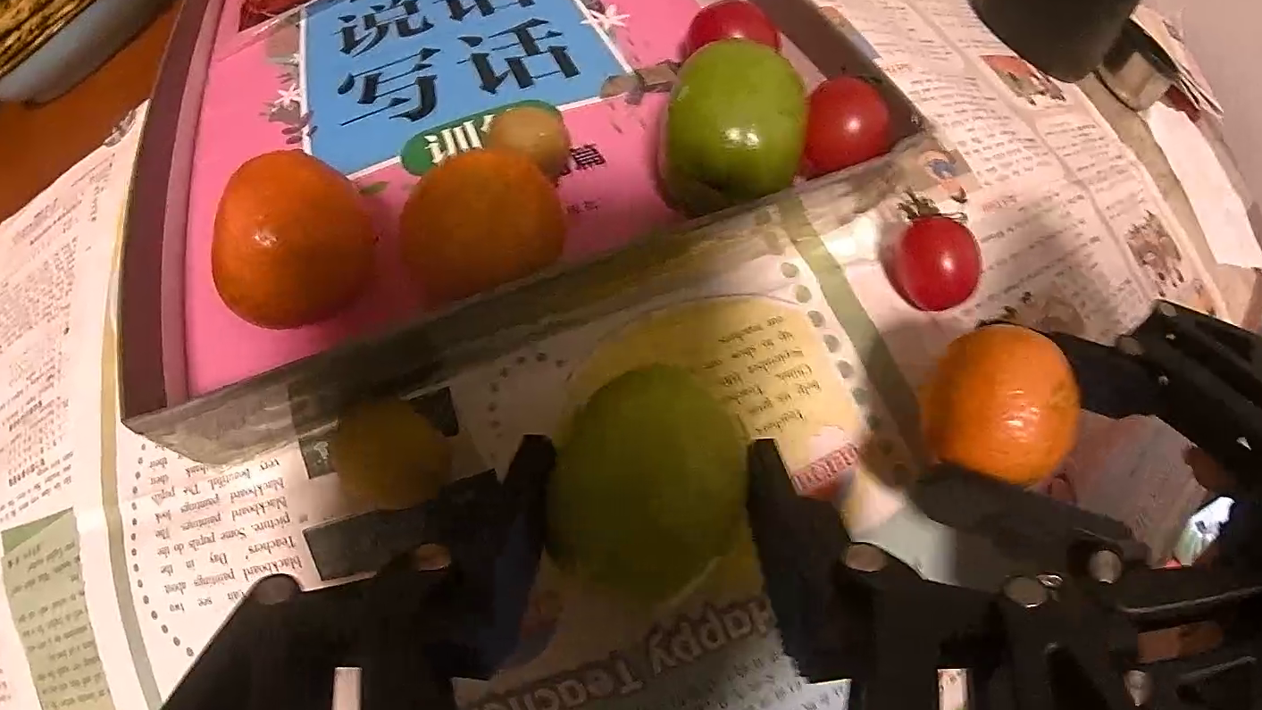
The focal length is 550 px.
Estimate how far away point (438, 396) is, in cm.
13.0
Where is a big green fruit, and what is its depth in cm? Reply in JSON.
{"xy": [733, 136], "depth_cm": 12.2}
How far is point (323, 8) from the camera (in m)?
0.19
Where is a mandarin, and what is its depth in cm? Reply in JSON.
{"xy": [1001, 410], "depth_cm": 9.8}
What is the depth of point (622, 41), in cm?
18.9
